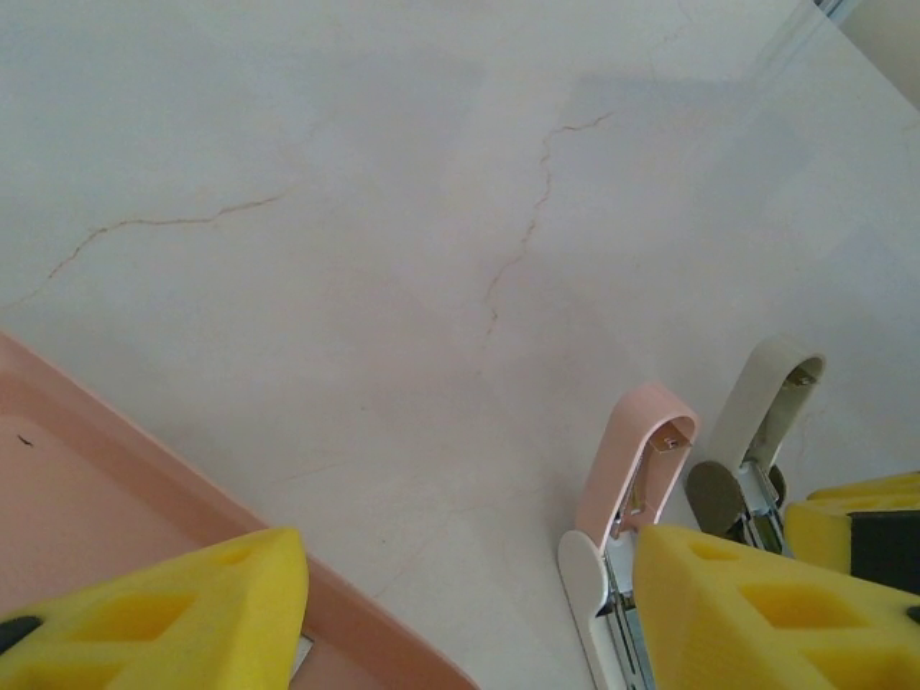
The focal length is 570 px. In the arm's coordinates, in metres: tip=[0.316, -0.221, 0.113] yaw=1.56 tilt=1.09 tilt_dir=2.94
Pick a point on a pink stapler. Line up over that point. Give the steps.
Pink stapler: at (650, 434)
Going straight down, the gripper lands at: (395, 609)
Error right in the picture ~ 0.066 m
Error up in the picture ~ 0.046 m
Picture right, in the arm's axes = (cos(yaw), sin(yaw)) = (cos(1.56), sin(1.56)) = (0.011, 1.000)
Picture up, in the arm's axes = (-sin(yaw), cos(yaw)) = (-1.000, 0.011)
Move = error right * picture right + error up * picture up = 0.066 * (0.011, 1.000) + 0.046 * (-1.000, 0.011) = (-0.045, 0.067) m
New position = tip + move = (0.316, -0.221) + (-0.045, 0.067) = (0.271, -0.154) m
Length of the move = sqrt((-0.045)**2 + 0.067**2) = 0.081 m
Lined up before moving (within 0.02 m)? 0.081 >= 0.02, so no
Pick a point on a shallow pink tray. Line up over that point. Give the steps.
Shallow pink tray: at (101, 503)
Going straight down, the gripper lands at: (395, 609)
Error right in the picture ~ -0.080 m
Error up in the picture ~ 0.030 m
Picture right, in the arm's axes = (cos(yaw), sin(yaw)) = (cos(1.56), sin(1.56)) = (0.011, 1.000)
Picture up, in the arm's axes = (-sin(yaw), cos(yaw)) = (-1.000, 0.011)
Move = error right * picture right + error up * picture up = -0.080 * (0.011, 1.000) + 0.030 * (-1.000, 0.011) = (-0.031, -0.080) m
New position = tip + move = (0.316, -0.221) + (-0.031, -0.080) = (0.285, -0.301) m
Length of the move = sqrt((-0.031)**2 + (-0.080)**2) = 0.086 m
Lined up before moving (within 0.02 m)? 0.086 >= 0.02, so no
